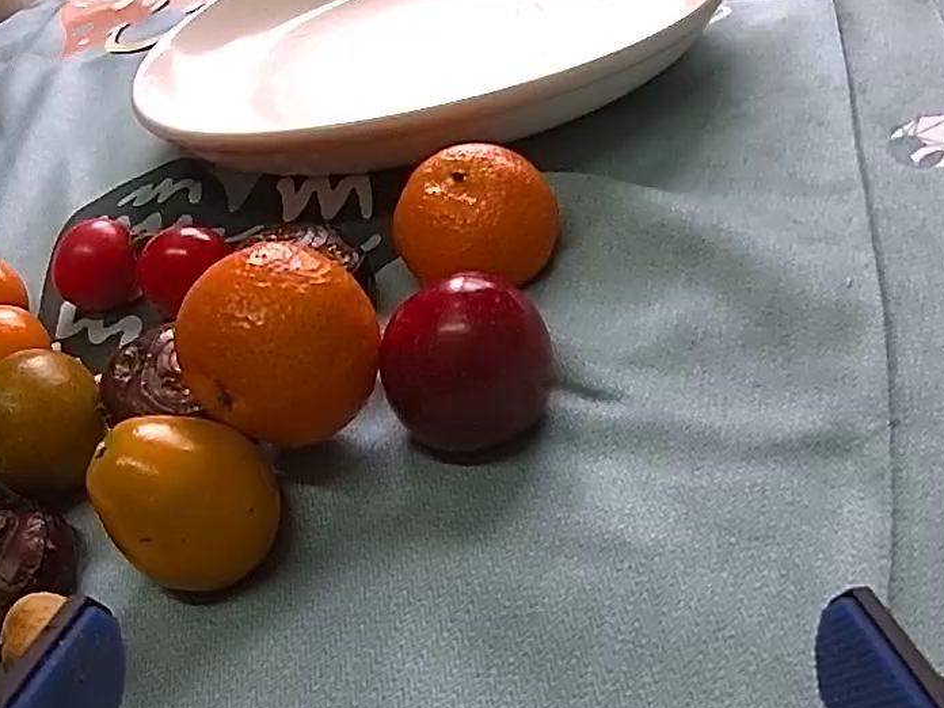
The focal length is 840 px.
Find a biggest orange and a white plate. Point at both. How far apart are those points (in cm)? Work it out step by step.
Biggest orange: at (277, 337), depth ≈ 16.9 cm
White plate: at (383, 49), depth ≈ 35.3 cm
Difference across the image ≈ 13.5 cm
Depth difference = 35.3 - 16.9 = 18.4 cm
Distance = sqrt(difference across the image^2 + depth difference^2) = sqrt(13.5^2 + 18.4^2) = 22.8 cm
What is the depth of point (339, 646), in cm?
15.5
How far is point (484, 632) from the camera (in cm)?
15.2
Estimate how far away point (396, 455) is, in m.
0.191
